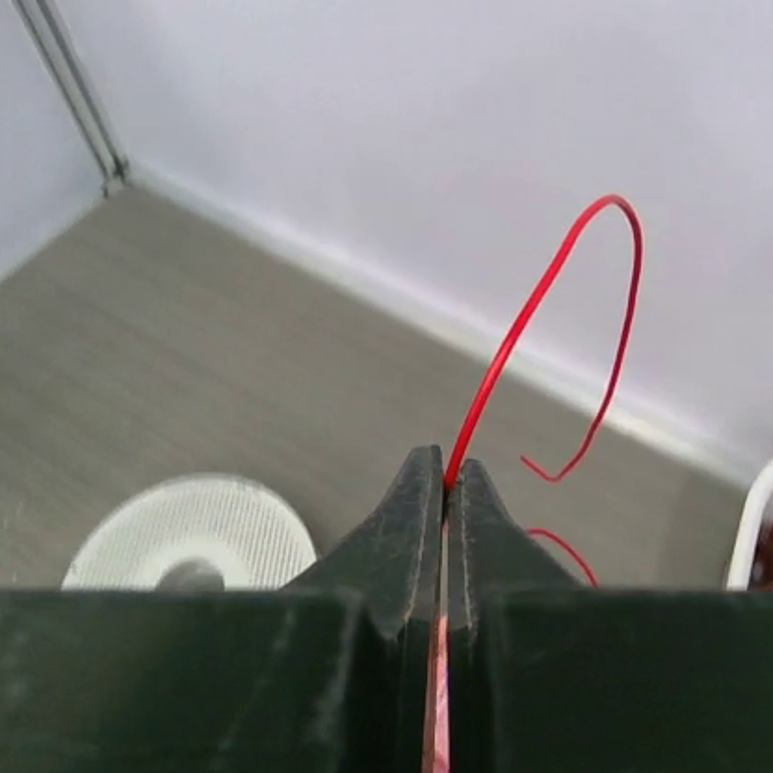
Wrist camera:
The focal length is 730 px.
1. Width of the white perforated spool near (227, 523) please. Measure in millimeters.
Something like 77mm.
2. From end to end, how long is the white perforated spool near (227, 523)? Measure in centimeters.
My estimate is 17.3cm.
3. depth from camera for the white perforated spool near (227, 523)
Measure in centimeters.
Depth: 58.8cm.
